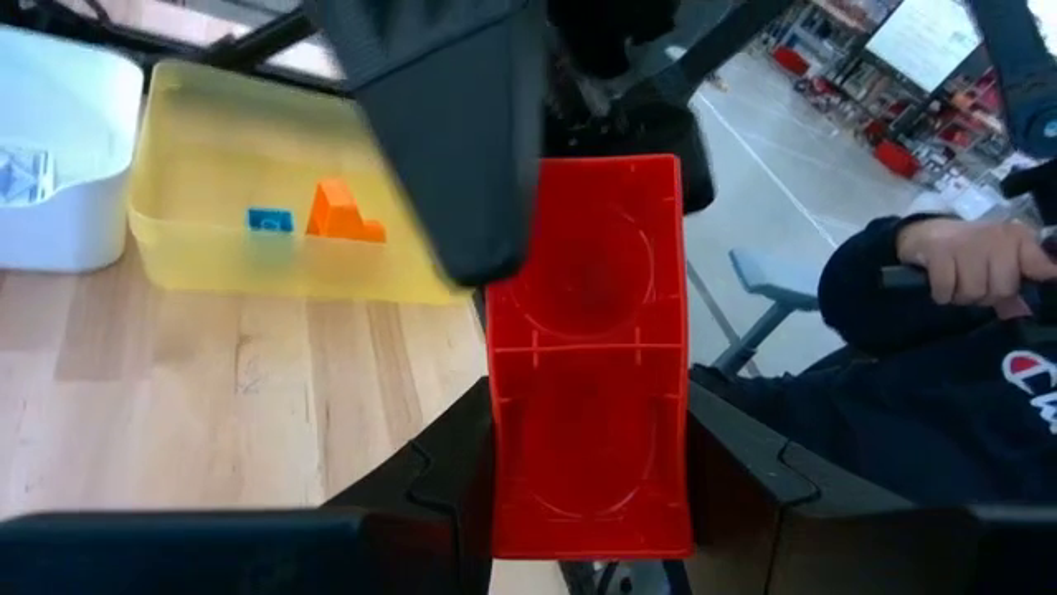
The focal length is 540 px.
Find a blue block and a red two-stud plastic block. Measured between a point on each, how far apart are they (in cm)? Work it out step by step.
Blue block: pixel (281, 217), depth ~ 40.7 cm
Red two-stud plastic block: pixel (588, 311), depth ~ 8.5 cm
Difference across the image ~ 21.2 cm
Depth difference = 40.7 - 8.5 = 32.2 cm
Distance = sqrt(difference across the image**2 + depth difference**2) = sqrt(21.2**2 + 32.2**2) = 38.6 cm
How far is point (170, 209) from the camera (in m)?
0.397
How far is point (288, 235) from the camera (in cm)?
34.8
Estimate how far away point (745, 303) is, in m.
2.378
